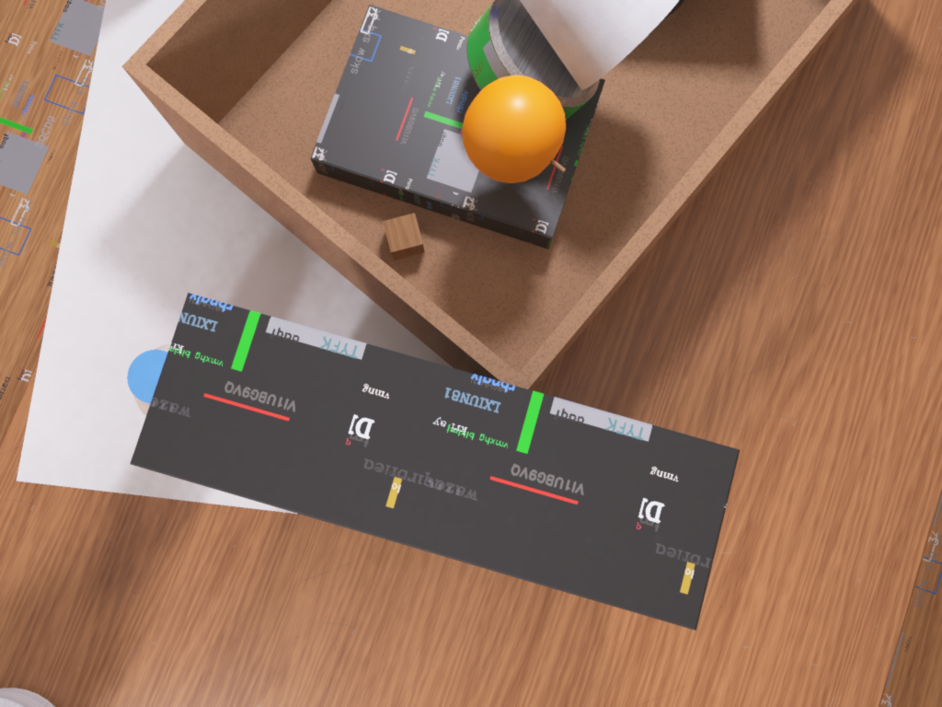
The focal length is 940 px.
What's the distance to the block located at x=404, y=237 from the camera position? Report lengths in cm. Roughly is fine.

63

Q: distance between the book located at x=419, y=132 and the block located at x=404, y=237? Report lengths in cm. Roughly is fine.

7

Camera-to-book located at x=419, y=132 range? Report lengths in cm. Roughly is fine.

63

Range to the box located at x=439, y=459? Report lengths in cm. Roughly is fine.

32

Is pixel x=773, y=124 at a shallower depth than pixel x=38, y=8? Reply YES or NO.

YES.

